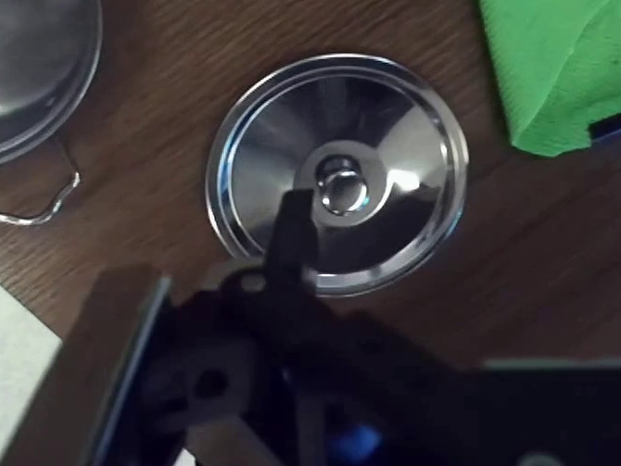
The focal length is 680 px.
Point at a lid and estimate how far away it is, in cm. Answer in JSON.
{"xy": [341, 130], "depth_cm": 24.4}
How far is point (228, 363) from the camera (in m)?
0.114
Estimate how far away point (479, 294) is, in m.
0.284
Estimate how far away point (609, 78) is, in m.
0.250
